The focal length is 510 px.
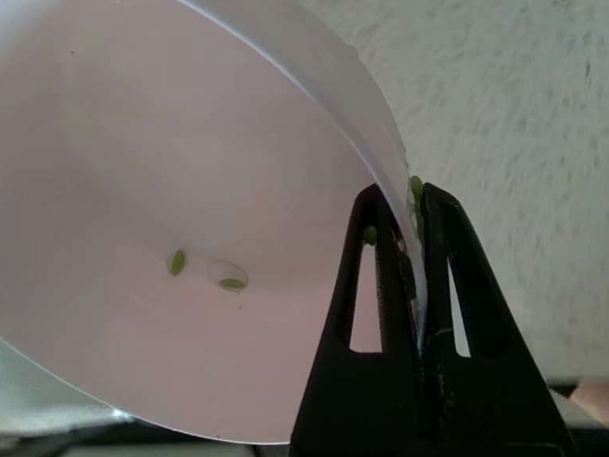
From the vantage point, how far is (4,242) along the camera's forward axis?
146mm

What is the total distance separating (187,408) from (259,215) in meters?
0.06

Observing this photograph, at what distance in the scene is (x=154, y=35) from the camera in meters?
0.14

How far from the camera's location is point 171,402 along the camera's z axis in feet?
0.51

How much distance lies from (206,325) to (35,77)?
0.09 m

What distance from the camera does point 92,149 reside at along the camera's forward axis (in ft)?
0.53

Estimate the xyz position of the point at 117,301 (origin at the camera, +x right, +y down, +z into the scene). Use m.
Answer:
(-0.058, 0.022, 0.165)

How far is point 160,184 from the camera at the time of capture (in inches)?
6.68

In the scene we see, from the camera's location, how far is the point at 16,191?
0.487 ft

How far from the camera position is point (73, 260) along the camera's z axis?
0.16 meters

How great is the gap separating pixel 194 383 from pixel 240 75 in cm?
9.3

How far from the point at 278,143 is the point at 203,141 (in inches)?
0.94

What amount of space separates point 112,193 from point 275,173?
52 mm

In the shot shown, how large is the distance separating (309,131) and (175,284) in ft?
0.23

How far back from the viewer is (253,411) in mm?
153

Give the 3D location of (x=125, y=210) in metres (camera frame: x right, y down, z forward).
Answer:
(-0.058, -0.006, 0.171)

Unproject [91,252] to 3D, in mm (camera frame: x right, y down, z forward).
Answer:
(-65, 7, 164)

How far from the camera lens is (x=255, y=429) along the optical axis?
14.9cm
